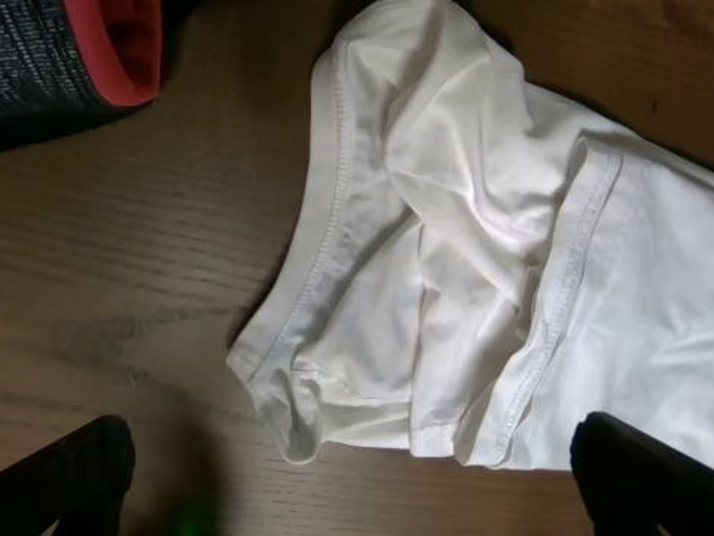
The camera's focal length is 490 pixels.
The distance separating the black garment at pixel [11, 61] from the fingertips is 119mm.
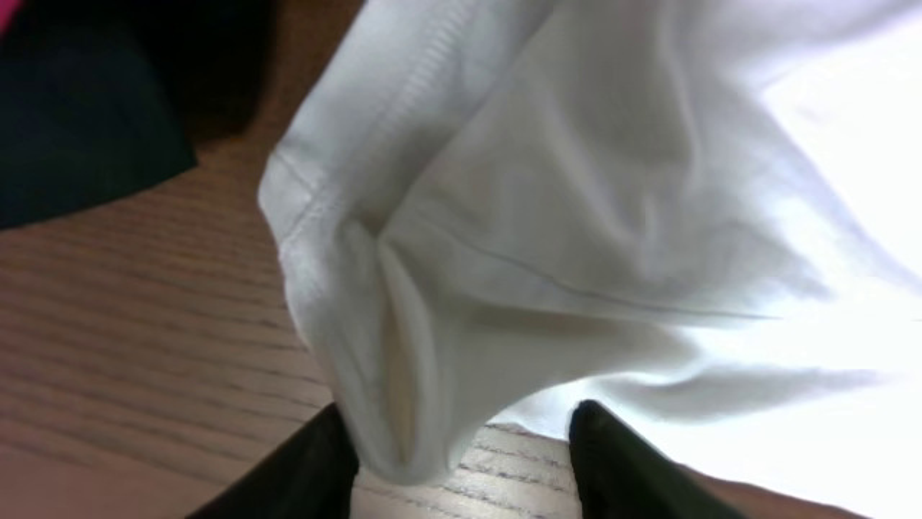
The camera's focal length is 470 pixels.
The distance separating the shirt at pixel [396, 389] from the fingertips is 24mm.
